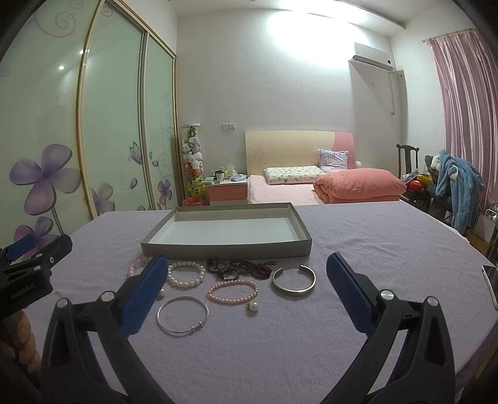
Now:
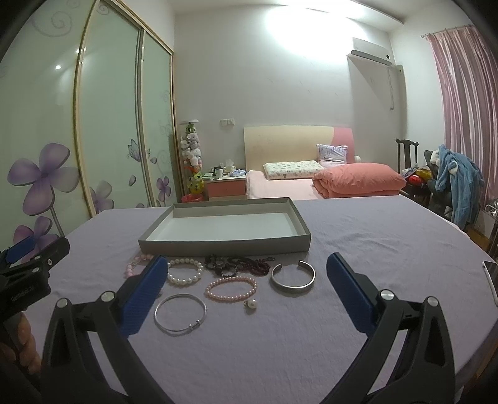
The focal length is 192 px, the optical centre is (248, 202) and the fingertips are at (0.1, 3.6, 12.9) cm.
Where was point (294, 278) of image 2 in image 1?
[295, 282]
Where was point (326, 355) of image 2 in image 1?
[325, 356]
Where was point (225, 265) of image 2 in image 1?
[226, 268]
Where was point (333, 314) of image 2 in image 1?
[332, 316]
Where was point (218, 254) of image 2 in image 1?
[219, 257]
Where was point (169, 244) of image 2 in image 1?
[171, 247]
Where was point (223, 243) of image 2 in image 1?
[225, 247]
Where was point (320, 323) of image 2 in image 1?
[320, 325]
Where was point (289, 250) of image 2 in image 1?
[291, 254]
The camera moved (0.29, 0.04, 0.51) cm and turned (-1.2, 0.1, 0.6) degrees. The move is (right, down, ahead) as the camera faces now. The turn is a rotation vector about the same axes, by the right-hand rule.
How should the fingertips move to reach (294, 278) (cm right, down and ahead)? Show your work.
In image 1: (295, 282)
Lens distortion: small
Without the rotation = (295, 282) rotated by (1.2, -0.1, -0.6) degrees = (295, 277)
Shift in x = 295 - 294 = 1 px, too small to triangulate
Depth by eye ~ 26.3 cm
Right of the camera ~ 6.9 cm
Down from the camera ~ 11.2 cm
Offset = (right, down, depth) - fingertips = (6.9, 11.2, 26.3) - (0.1, 3.6, 12.9) = (6.8, 7.6, 13.4) cm
Between the fingers? no
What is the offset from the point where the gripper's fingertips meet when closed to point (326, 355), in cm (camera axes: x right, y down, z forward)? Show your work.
In image 1: (325, 356)
Lens distortion: too large to triangulate
Depth by eye ~ 13.8 cm
Right of the camera ~ 8.1 cm
Down from the camera ~ 15.8 cm
Offset = (right, down, depth) - fingertips = (8.1, 15.8, 13.8) - (0.1, 3.6, 12.9) = (8.0, 12.2, 0.9) cm
Between the fingers? no
